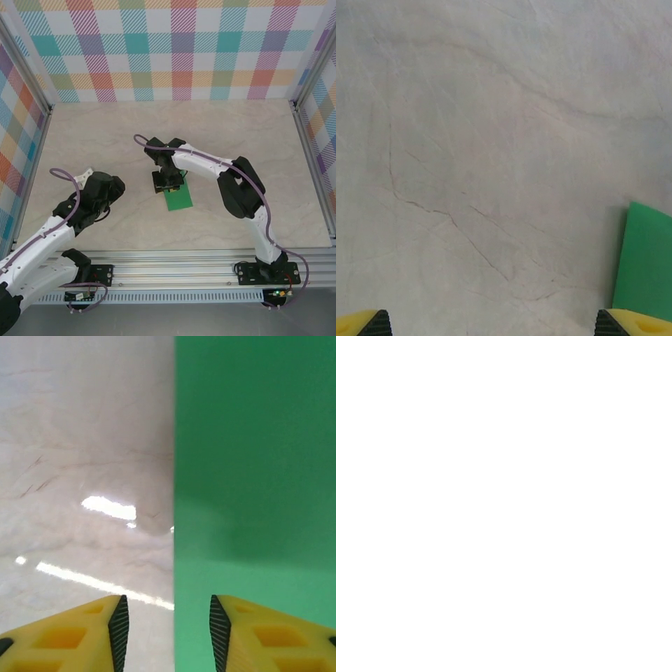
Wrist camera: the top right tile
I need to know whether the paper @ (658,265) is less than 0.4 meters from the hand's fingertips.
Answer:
Yep
